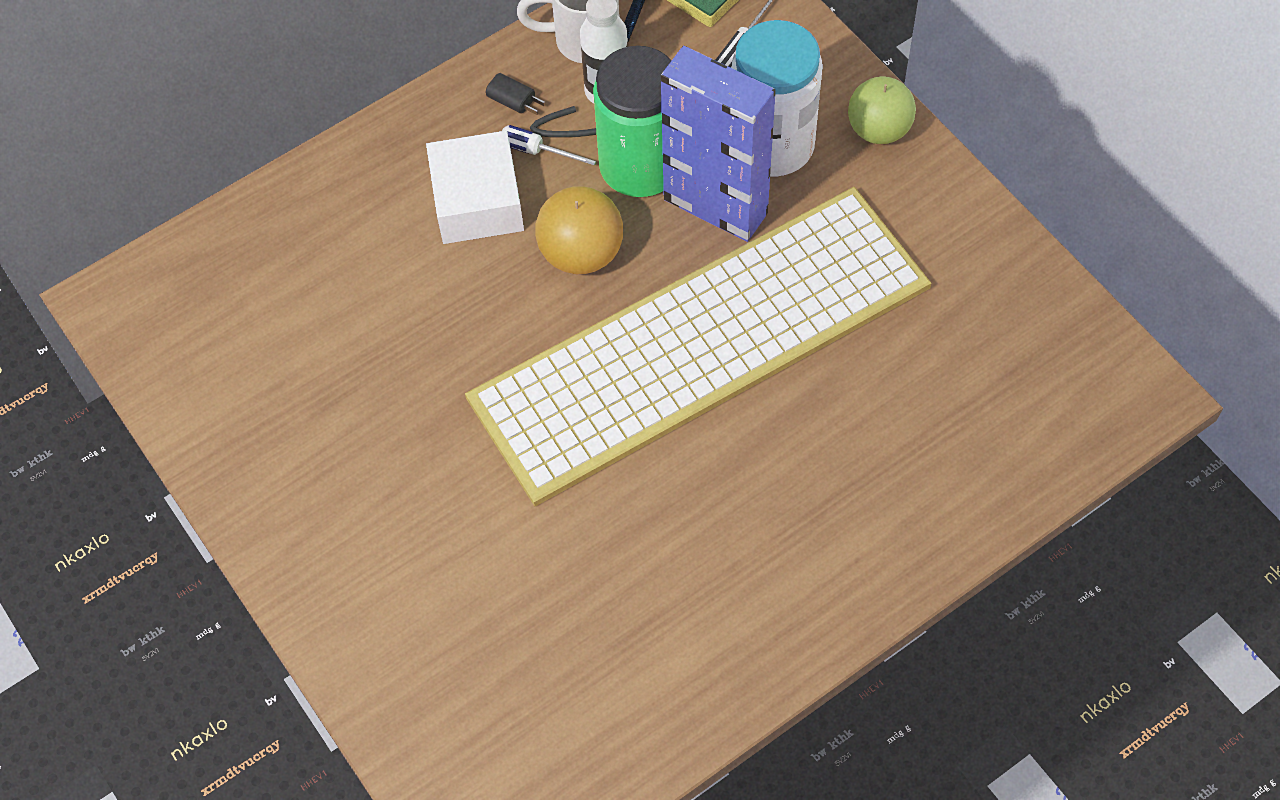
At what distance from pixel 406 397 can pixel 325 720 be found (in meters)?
0.316

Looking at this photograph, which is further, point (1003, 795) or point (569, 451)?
point (1003, 795)

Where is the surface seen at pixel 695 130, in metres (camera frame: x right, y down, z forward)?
(0.051, -0.246, 1.697)

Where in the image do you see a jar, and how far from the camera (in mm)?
(793, 82), 1714 mm

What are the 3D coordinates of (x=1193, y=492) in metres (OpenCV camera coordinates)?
(0.724, 0.121, 2.437)

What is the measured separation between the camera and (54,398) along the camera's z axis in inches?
100.19

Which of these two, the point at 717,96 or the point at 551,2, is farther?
the point at 551,2

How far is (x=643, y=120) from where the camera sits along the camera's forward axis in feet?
5.653

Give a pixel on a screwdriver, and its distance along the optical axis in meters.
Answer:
[535,143], 1.845 meters

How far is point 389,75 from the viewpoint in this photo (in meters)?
2.405

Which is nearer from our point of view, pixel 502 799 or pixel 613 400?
pixel 502 799

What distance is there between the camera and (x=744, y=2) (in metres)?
1.944

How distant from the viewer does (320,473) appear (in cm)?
170.4

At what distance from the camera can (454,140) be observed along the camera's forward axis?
5.948 ft

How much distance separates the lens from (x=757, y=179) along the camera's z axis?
173.2cm

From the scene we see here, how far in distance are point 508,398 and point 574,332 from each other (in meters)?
0.100

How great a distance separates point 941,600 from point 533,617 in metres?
0.358

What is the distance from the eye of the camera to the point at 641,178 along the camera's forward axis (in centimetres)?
180.0

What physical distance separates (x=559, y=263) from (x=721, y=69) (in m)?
0.243
